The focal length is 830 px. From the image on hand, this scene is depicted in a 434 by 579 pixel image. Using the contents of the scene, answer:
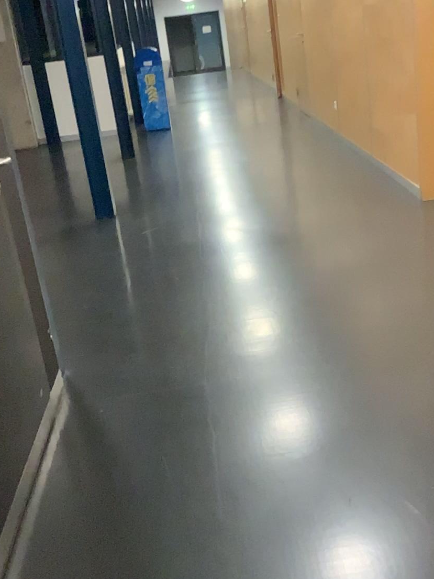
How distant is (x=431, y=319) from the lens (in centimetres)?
373

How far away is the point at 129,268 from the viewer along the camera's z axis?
16.3ft

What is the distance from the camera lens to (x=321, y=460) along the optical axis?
268cm

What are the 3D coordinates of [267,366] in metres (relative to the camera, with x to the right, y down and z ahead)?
(0.21, 0.32, 3.45)

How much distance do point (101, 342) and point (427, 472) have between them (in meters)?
1.88

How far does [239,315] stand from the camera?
407 centimetres

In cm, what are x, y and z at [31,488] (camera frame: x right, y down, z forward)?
(-61, 65, 273)

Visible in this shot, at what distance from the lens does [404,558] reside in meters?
2.14

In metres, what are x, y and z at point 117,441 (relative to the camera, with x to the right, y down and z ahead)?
(-0.36, 0.54, 3.00)

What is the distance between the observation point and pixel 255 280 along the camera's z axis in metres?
4.55

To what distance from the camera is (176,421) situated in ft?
10.1

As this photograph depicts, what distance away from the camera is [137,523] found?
8.14ft

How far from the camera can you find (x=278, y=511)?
2.44m
